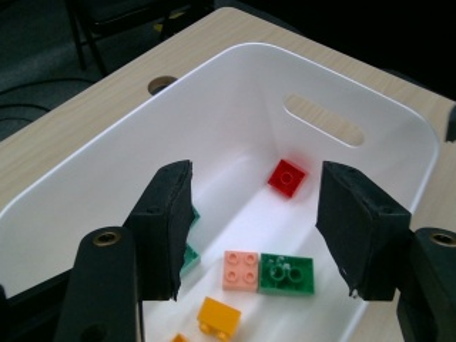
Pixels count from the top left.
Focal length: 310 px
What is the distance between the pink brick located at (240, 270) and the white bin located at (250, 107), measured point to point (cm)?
Close to 16.0 centimeters.
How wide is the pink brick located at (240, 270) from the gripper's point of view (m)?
0.031 meters, roughly.
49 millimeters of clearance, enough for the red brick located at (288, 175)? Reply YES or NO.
YES
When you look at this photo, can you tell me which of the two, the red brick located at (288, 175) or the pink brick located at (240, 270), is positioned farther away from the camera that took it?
The red brick, I'd say.
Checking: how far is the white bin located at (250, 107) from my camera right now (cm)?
It's 31.9 centimeters away.
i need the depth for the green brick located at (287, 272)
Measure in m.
0.275 meters or so.
